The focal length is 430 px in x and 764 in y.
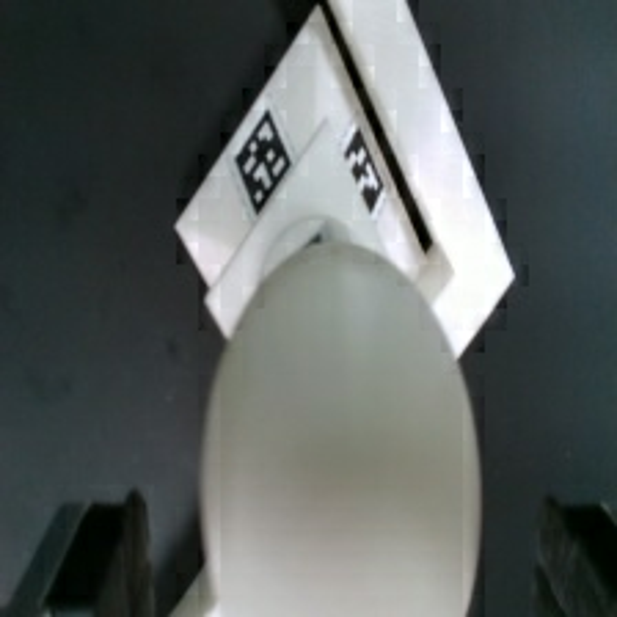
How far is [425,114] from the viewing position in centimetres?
17.7

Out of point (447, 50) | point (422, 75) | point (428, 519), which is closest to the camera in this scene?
point (428, 519)

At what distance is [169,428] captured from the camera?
227mm

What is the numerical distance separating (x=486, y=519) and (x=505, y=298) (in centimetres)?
7.6

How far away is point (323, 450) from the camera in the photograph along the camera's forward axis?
0.283ft

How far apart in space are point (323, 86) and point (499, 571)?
0.193 metres

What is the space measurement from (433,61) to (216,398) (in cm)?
15.3

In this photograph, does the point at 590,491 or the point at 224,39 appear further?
the point at 590,491

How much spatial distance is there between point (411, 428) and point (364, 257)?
21 millimetres

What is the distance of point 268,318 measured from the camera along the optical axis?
3.49 inches

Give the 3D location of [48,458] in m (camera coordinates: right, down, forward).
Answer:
(-0.136, 0.045, 0.225)

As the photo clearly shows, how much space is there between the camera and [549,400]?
0.241 meters

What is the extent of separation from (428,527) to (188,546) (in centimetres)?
18.7

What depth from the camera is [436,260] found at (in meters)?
0.197

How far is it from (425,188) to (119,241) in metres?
0.141

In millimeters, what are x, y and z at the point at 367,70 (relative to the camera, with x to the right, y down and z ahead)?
(22, -52, 172)

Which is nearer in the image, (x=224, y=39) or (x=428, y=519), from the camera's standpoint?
(x=428, y=519)

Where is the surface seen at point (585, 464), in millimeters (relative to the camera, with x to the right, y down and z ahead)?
(157, 52, 251)

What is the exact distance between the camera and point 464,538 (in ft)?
0.281

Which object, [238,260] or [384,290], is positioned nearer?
[384,290]

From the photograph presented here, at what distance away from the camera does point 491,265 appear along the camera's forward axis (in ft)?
0.631

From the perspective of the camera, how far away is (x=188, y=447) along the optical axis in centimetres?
23.0

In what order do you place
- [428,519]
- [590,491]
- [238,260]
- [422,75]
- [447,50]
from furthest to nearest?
1. [590,491]
2. [447,50]
3. [422,75]
4. [238,260]
5. [428,519]
